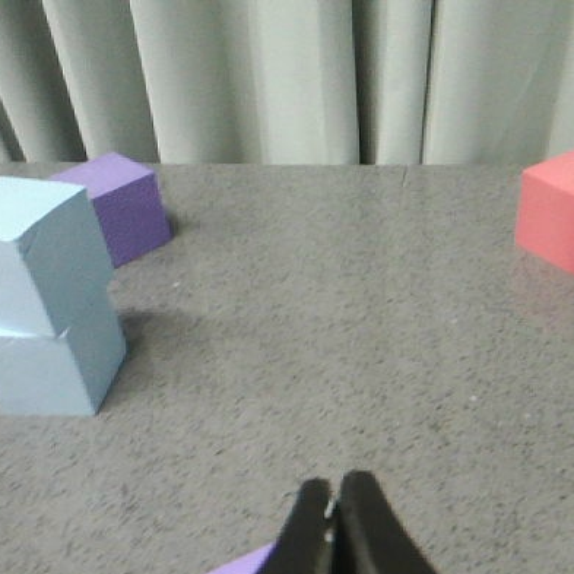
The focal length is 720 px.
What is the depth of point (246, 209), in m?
0.613
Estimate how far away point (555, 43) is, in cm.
61.4
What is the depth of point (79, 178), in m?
0.542
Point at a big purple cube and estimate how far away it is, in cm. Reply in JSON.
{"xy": [121, 186], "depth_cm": 53.1}
